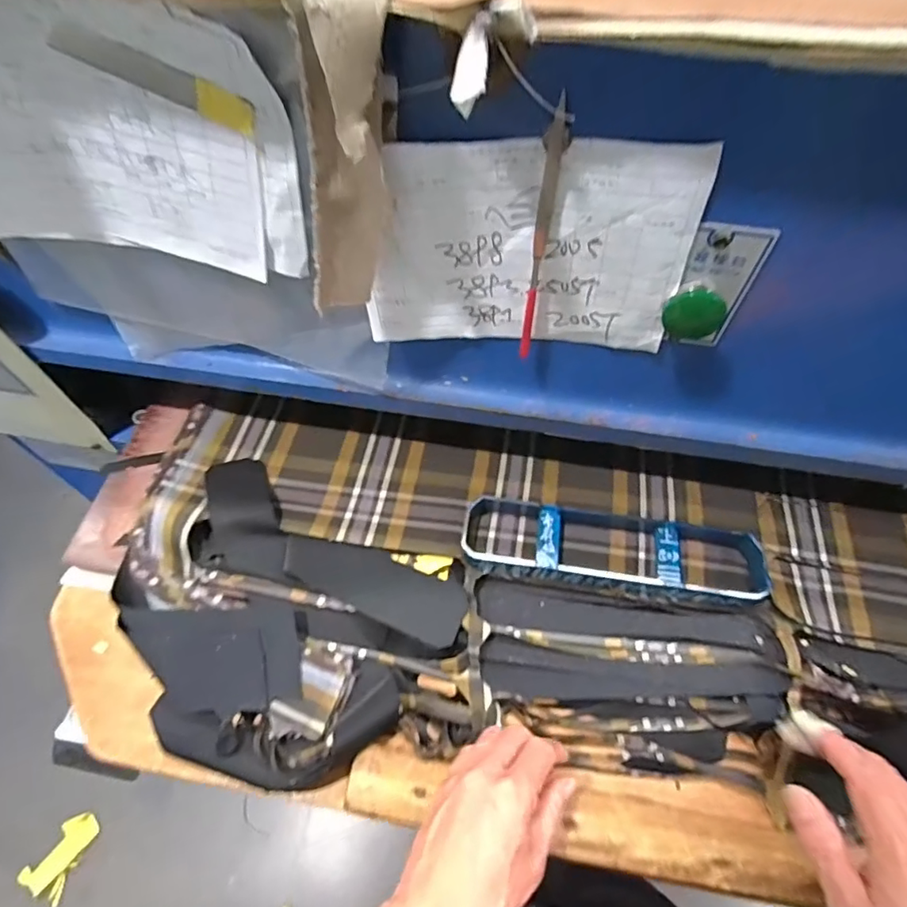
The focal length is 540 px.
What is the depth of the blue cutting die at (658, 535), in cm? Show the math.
Opposite edges: (461, 534), (770, 575)
True size across the line of sight ≈ 27.5 cm
Size in pixels = √((770 - 461)² + (575 - 534)²) = 312 px
Depth = focal length × true size / size in pixels = 540 × 27.5 / 312 = 47.6 cm
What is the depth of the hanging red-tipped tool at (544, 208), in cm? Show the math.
Opposite edges: (561, 92), (529, 351)
True size across the line of sight ≈ 16.2 cm
Size in pixels = √((561 - 529)² + (351 - 92)²) = 261 px
Depth = focal length × true size / size in pixels = 540 × 16.2 / 261 = 33.5 cm
